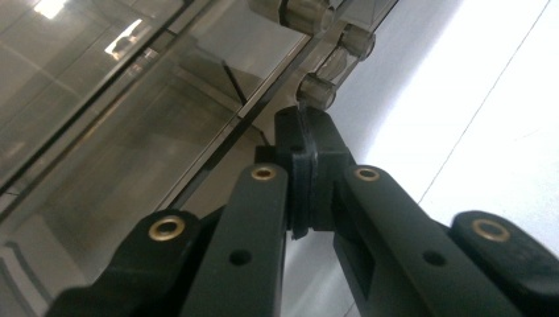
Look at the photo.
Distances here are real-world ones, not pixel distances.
Q: how far point [497, 78] from point [306, 50]
Reply in plain English.
A: I'd say 0.079m.
Q: Would you say point [447, 172] sits under 0.04m away from the camera? Reply YES or NO.
A: NO.
Q: Find the distance between point [441, 132] and point [199, 233]. Reply in plain English.
A: Looks like 0.093m.
Q: Find the distance between point [530, 168] and the camera. Reply in plain English.
A: Point [530, 168] sits about 0.096m away.
Q: What's the as-the-crow-flies distance from point [530, 168] to point [264, 36]? Reply in plain English.
A: I get 0.099m.
Q: Range to point [264, 36]? Reply in plain English.
A: Around 0.069m.
